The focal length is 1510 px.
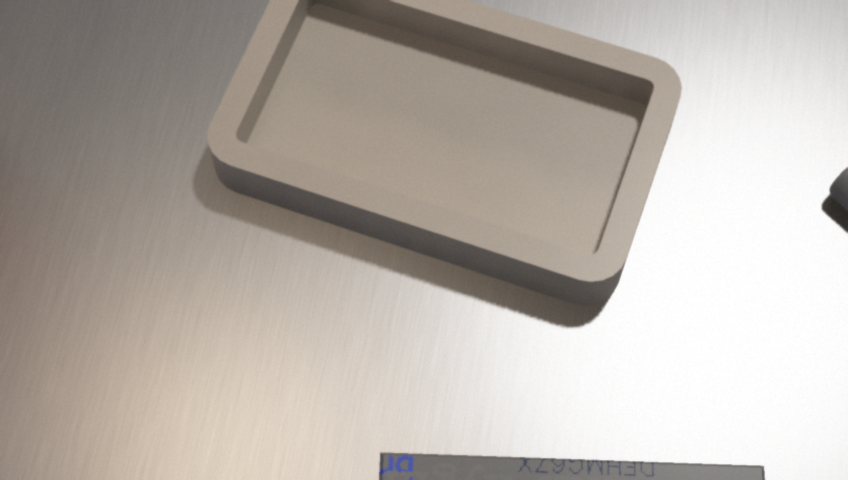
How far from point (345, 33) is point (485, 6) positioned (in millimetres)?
39

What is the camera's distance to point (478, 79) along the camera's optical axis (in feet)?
1.302

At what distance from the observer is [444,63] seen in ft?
1.309

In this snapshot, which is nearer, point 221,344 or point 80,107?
point 221,344

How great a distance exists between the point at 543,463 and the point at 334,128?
112 mm

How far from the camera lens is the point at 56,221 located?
382 mm

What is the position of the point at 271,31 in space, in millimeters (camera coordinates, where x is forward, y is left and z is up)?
(389, 39, 54)

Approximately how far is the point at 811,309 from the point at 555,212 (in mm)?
67

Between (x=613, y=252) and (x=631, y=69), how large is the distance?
52 mm

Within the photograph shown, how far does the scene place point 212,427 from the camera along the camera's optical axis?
1.179 ft

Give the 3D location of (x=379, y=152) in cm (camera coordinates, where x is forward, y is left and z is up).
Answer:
(38.8, 1.1, 2.2)

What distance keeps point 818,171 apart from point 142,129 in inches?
6.90

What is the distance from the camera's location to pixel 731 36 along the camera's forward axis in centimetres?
40.6

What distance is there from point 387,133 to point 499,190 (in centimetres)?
3.3

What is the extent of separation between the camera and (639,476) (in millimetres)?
325

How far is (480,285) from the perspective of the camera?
1.231ft

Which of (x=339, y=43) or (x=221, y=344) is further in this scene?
(x=339, y=43)

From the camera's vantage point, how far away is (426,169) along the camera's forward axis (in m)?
0.386

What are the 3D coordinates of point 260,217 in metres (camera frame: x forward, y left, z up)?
(0.383, 0.041, 0.006)

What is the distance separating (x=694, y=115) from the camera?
0.396 m

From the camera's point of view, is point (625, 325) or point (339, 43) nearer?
point (625, 325)
